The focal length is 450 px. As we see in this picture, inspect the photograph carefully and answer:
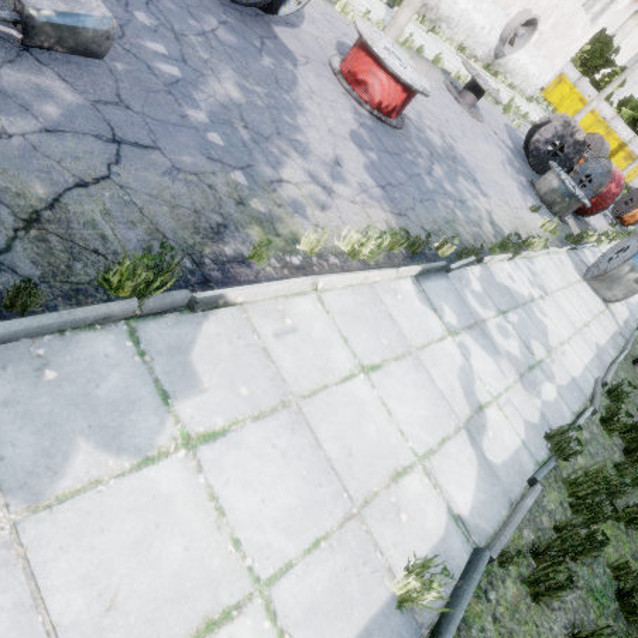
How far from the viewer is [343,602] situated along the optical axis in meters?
3.01

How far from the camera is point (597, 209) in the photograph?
655 inches

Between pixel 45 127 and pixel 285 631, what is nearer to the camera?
pixel 285 631

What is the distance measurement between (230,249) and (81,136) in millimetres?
1548

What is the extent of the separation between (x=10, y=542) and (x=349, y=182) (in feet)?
19.1

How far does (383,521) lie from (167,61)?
5665mm

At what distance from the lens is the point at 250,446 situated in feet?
10.8

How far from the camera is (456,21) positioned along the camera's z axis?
2157 centimetres

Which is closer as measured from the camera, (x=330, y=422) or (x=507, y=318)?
(x=330, y=422)

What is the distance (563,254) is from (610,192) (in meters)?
5.90

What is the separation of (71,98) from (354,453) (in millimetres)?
4073

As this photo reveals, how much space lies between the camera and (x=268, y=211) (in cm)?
513

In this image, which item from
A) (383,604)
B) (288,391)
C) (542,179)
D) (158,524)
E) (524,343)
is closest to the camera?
(158,524)

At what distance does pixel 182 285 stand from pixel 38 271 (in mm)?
988

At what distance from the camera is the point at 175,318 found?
3.57 m

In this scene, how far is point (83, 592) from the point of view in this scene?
2.28 meters

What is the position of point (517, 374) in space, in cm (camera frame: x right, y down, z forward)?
(296, 84, 650)

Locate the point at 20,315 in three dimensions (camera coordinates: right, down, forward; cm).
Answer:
(-182, -2, 292)

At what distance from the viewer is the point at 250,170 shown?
538 centimetres

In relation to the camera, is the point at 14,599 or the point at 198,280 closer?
the point at 14,599

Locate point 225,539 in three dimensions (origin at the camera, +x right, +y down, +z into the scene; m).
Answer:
(-0.57, 1.37, 2.80)

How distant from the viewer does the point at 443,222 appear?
8.22 meters

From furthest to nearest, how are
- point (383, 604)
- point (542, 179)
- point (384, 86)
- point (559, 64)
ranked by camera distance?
point (559, 64), point (542, 179), point (384, 86), point (383, 604)
